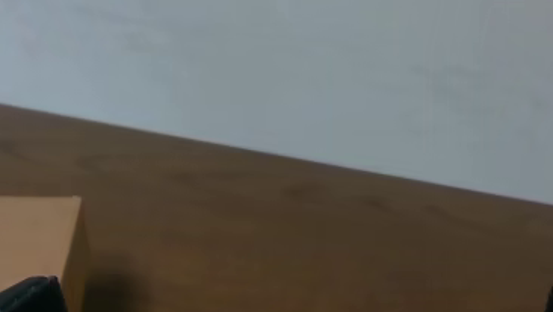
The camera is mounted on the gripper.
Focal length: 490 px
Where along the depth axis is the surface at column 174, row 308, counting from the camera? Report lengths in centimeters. 37.9 centimeters
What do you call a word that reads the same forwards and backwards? It is called a palindrome.
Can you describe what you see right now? I see a mostly bare brown surface against a pale, plain background, with part of a tan box-like object at the lower left and a bit of something black at the bottom corner.
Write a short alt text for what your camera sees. A tan box-like object at the left edge of a brown wood-look surface, with a pale, plain background behind it.
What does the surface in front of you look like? It is a brown, wood-like surface with a faint grain.
